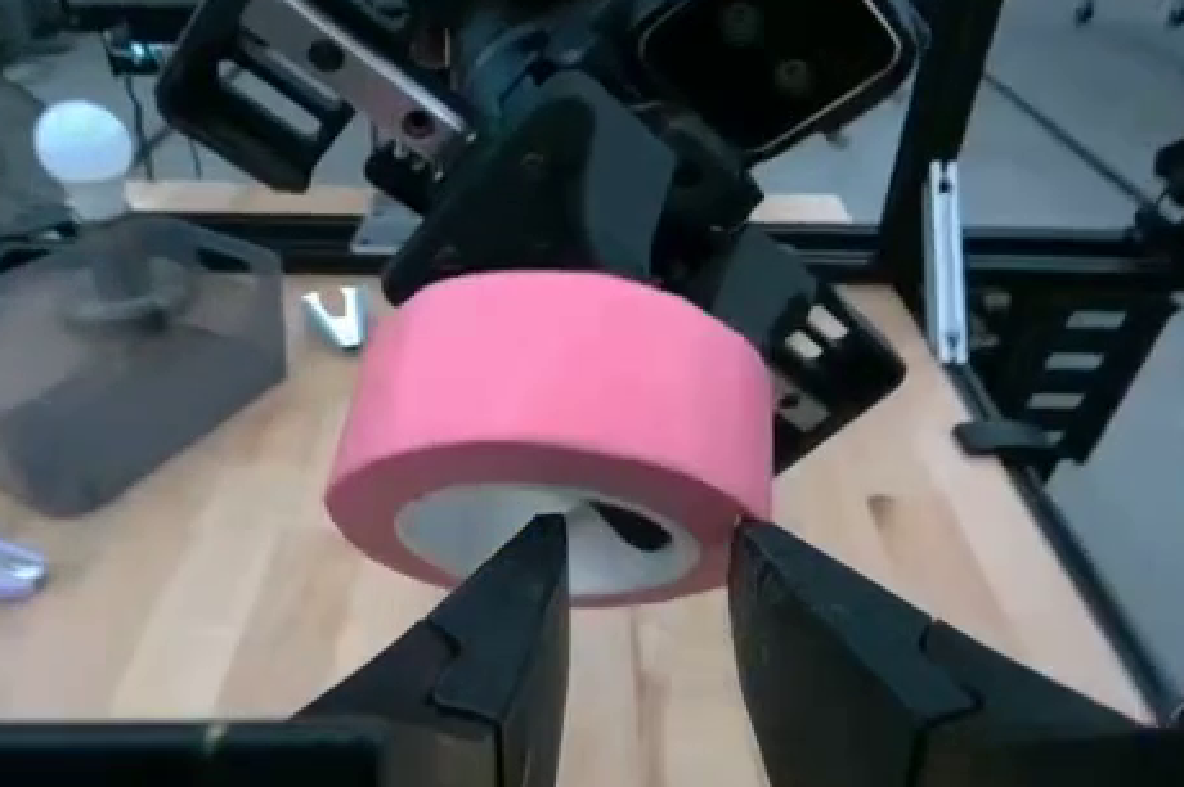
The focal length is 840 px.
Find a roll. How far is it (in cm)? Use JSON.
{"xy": [562, 397], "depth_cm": 9.1}
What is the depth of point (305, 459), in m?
0.499
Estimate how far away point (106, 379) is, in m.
0.559
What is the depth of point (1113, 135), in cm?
338.8
